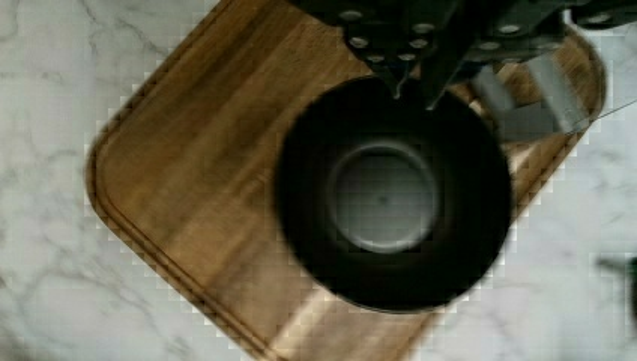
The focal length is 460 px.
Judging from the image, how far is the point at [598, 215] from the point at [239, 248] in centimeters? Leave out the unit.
31.1

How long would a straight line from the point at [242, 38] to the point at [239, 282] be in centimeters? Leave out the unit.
21.1

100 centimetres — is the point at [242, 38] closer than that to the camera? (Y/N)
Y

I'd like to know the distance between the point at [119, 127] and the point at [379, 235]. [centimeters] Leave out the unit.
24.0

